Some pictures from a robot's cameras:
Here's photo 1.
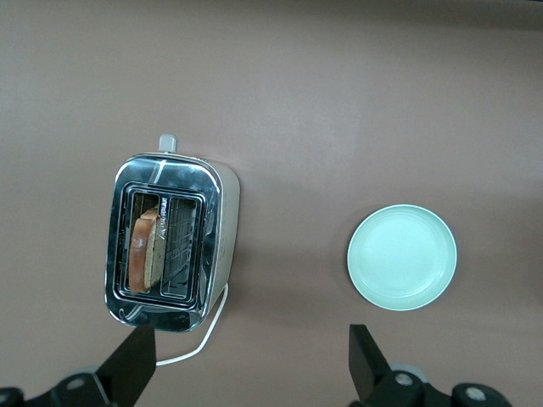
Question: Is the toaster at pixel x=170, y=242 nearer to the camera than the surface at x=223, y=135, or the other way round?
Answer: toaster at pixel x=170, y=242

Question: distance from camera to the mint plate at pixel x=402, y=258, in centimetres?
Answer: 61.5

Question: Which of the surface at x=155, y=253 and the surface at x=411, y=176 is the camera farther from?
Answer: surface at x=411, y=176

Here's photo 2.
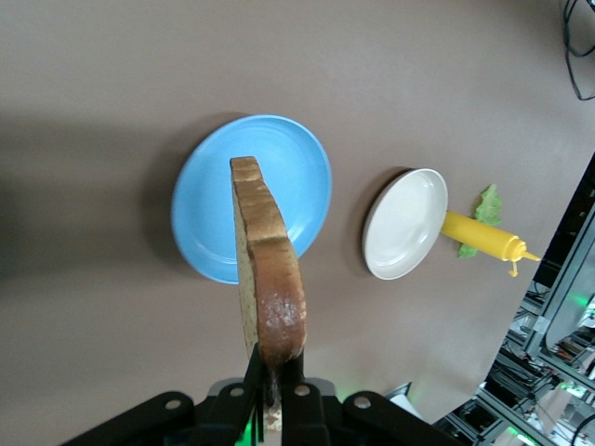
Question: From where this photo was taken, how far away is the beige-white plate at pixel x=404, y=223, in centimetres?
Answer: 62.7

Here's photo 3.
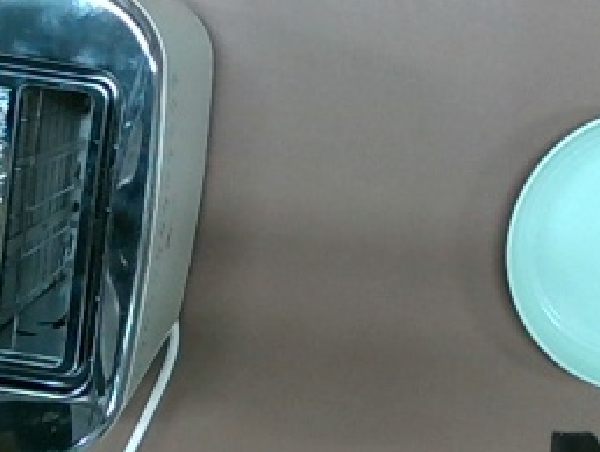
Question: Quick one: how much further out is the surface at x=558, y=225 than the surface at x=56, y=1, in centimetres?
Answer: 19.1

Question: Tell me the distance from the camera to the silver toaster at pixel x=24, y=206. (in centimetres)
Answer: 47.2

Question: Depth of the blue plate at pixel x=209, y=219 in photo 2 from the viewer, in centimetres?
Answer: 39.9

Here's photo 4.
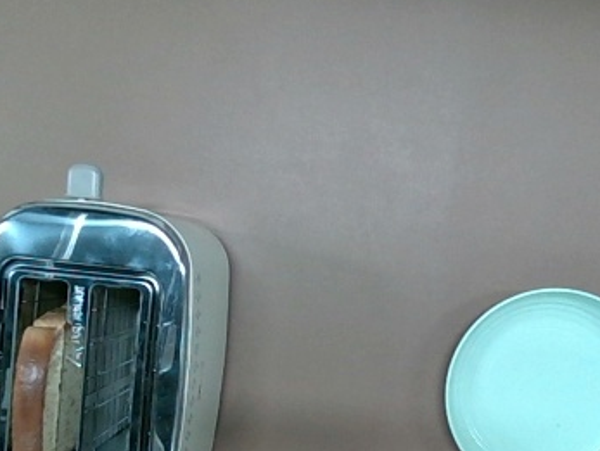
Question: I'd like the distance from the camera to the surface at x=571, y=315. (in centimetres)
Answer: 61.8

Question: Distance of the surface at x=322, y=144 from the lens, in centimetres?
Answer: 64.9

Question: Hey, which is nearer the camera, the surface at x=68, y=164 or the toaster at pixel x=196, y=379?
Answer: toaster at pixel x=196, y=379

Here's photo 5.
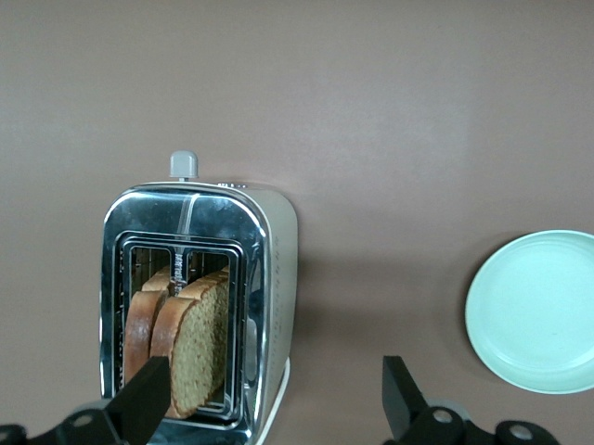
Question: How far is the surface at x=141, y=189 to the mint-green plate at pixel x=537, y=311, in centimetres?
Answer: 46.7

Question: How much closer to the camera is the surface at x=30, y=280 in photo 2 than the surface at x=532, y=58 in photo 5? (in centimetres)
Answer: 9.7

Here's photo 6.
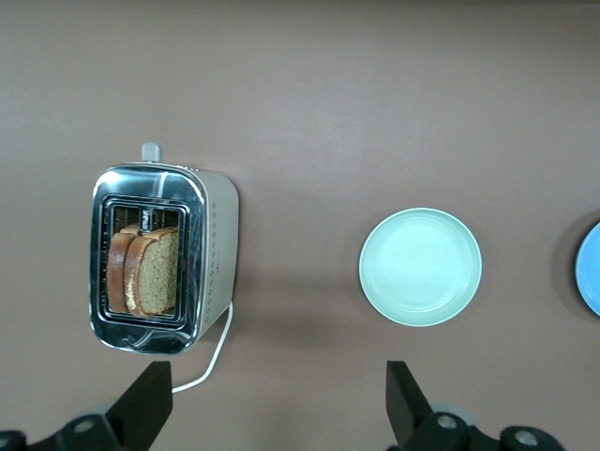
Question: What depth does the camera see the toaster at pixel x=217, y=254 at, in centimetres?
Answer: 51.4

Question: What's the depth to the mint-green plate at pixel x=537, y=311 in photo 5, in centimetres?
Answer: 43.8

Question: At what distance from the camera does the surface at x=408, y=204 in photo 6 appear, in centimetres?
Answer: 61.1

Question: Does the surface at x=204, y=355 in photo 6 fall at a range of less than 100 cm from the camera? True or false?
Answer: true

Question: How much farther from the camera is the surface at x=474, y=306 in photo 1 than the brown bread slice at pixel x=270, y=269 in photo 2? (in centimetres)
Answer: 49.7

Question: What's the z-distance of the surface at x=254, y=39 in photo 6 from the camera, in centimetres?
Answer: 60.2

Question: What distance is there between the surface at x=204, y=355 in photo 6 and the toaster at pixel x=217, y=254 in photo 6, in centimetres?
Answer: 25.4

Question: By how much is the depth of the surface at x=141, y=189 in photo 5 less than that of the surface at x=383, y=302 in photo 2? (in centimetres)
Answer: 39.3

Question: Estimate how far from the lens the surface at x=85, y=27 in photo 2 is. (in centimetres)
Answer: 27.7

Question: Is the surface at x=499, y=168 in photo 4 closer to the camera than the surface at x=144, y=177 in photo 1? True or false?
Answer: false

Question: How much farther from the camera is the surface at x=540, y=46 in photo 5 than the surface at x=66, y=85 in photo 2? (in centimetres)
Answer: 13.1

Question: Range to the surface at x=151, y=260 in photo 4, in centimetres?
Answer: 46.7

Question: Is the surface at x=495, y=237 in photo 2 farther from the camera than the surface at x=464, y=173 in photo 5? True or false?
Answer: true

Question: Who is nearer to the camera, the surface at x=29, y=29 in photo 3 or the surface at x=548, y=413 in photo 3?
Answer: surface at x=29, y=29 in photo 3

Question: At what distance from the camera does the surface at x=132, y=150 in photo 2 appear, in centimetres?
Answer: 33.0

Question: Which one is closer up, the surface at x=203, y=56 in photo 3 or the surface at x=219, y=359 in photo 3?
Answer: surface at x=203, y=56 in photo 3

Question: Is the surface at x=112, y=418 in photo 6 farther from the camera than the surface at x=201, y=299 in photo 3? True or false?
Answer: false

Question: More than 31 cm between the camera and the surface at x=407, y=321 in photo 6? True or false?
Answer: true

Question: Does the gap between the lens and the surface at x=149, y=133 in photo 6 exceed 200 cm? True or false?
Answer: false

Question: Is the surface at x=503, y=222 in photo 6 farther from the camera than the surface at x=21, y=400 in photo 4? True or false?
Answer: true

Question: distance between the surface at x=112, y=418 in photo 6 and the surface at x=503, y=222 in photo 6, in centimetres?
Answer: 63.2

